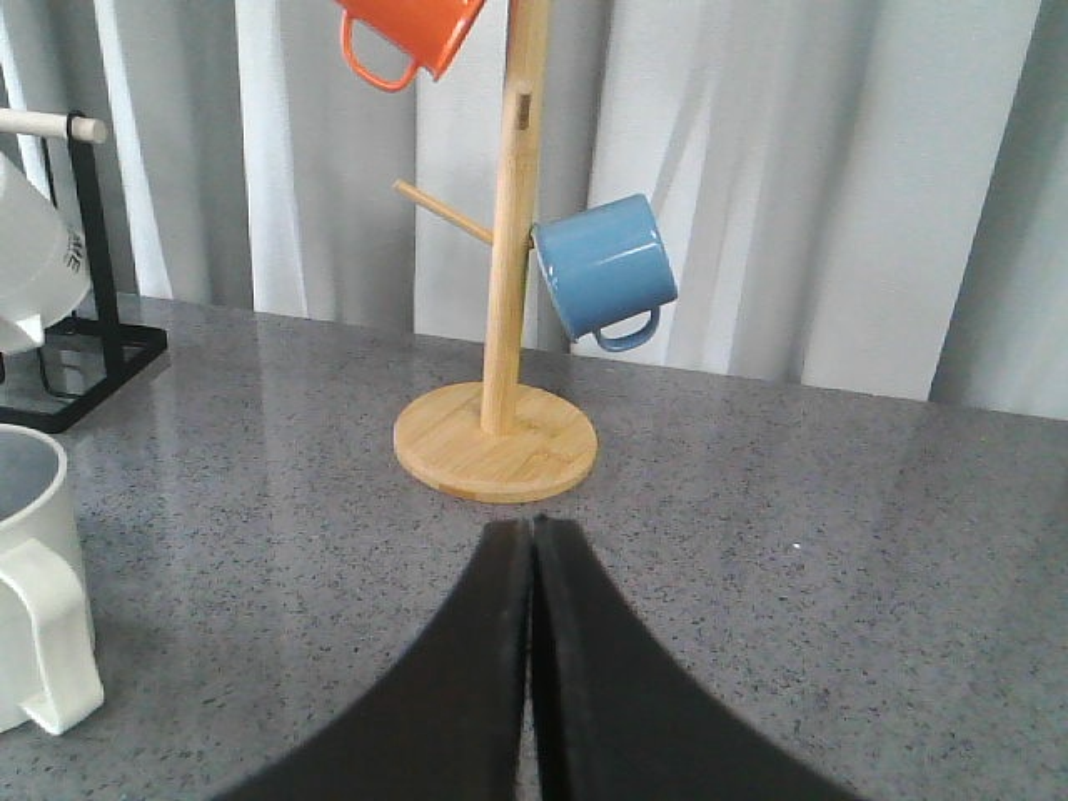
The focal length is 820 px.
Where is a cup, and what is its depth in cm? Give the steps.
Position in the image: (50, 680)
Opposite edges: (51, 439), (51, 733)
Size in the image = 733 - 439 = 294 px
Actual size ~ 11.2 cm
Distance from the camera = focal length * actual size / size in the image = 820 * 11.2 / 294 = 31.2 cm
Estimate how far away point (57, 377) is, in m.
0.549
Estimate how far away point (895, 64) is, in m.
0.536
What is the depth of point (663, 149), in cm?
57.8
